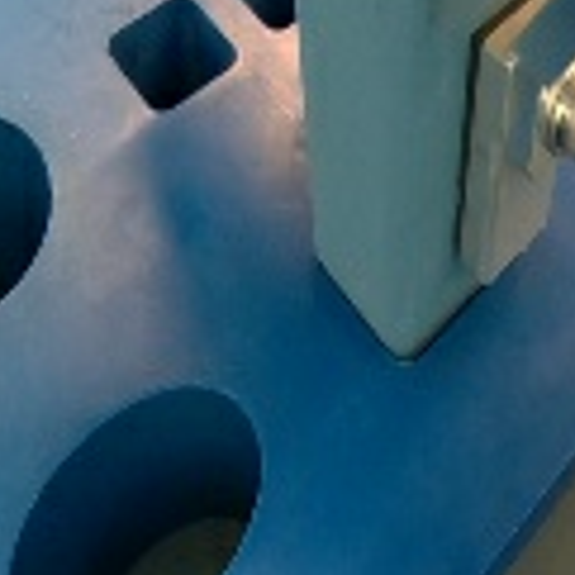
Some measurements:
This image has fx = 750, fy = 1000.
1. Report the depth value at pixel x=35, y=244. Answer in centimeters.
20.0 cm
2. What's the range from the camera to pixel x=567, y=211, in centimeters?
17.1 cm
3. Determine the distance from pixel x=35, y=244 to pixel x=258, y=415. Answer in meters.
0.081 m
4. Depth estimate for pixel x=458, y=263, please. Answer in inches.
5.8 in
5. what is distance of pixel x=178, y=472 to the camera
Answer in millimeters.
173 mm
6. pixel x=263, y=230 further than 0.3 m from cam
no
